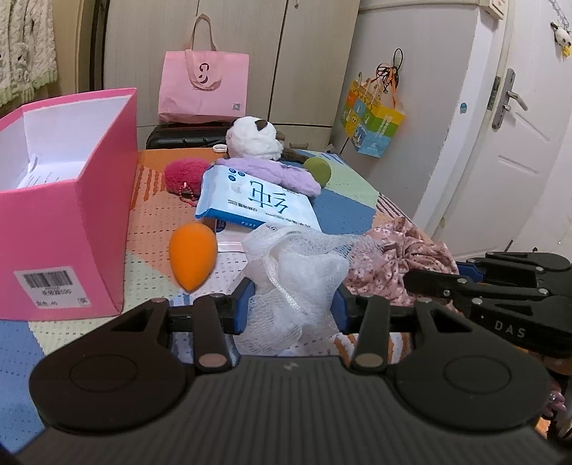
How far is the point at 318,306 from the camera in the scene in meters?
0.130

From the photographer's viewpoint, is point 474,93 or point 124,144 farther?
point 474,93

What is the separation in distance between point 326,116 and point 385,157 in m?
0.431

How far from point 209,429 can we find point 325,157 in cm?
48.7

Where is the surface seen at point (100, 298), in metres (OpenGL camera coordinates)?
(-0.125, -0.051, -0.140)

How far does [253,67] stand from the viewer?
37.30 inches

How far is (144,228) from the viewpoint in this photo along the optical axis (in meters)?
0.240

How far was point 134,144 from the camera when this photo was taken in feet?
1.020

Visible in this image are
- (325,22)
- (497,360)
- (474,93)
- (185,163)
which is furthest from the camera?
(325,22)

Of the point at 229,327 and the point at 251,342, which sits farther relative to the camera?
the point at 251,342

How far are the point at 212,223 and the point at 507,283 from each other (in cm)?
25.9

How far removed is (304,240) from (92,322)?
0.165 metres

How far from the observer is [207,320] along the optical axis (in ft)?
0.276

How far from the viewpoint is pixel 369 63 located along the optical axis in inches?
38.05

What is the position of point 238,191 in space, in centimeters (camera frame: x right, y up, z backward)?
(-4.6, 2.7, -24.0)

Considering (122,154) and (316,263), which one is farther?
(122,154)

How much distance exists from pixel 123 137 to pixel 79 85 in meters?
1.047

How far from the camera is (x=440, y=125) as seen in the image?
2.240 feet

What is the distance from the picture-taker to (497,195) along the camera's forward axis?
2.793 feet

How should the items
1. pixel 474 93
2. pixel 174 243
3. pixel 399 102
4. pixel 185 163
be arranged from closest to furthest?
pixel 174 243 < pixel 185 163 < pixel 474 93 < pixel 399 102

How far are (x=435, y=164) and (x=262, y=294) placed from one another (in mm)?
781

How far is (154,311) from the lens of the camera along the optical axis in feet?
0.286

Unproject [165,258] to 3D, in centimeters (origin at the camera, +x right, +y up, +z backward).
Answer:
(-10.8, -3.2, -21.5)
